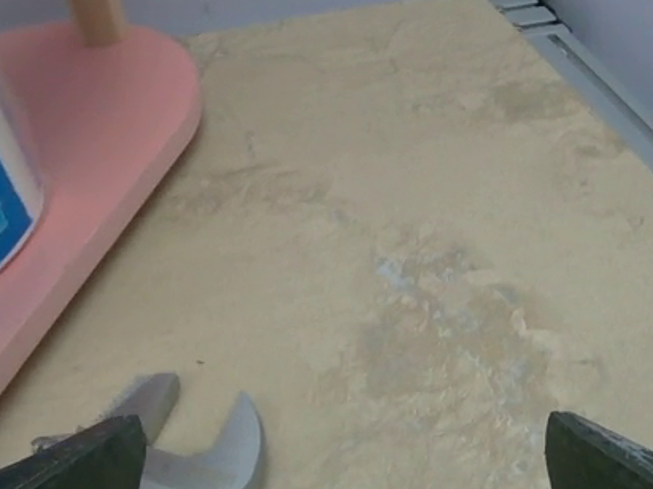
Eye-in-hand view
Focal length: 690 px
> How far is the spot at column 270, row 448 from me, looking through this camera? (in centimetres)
25.6 cm.
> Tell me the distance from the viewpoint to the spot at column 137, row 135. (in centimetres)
35.2 cm.
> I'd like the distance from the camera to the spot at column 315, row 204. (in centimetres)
35.1 cm.
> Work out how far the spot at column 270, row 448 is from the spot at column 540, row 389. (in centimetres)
10.7 cm.
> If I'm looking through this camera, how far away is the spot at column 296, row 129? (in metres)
0.396 m.
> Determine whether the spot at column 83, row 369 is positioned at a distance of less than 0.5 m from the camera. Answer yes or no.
Yes.
